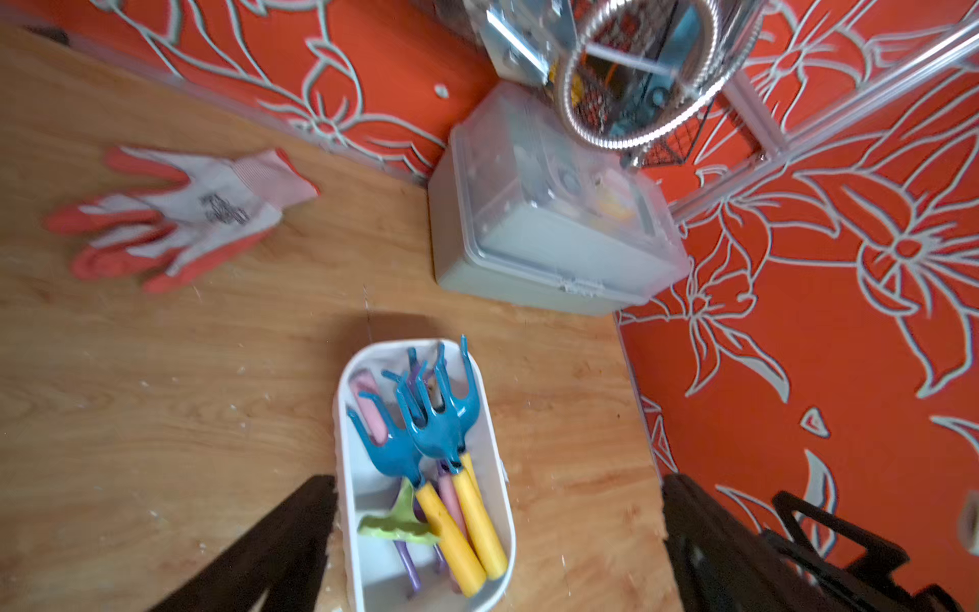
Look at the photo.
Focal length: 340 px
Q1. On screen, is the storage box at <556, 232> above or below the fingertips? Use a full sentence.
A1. The storage box at <556, 232> appears above the fingertips in the picture.

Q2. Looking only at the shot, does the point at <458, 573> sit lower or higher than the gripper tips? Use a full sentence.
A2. The point at <458, 573> is lower in the shot.

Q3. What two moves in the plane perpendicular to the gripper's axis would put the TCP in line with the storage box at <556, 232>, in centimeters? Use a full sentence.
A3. It's 7.8 cm to the right and 4.2 cm down in the gripper's frame.

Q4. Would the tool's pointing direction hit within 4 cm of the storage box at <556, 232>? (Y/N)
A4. N

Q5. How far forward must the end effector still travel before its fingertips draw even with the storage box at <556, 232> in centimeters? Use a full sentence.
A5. Measured along the approach axis, the fingertips are short of the storage box at <556, 232> by 36.3 cm.

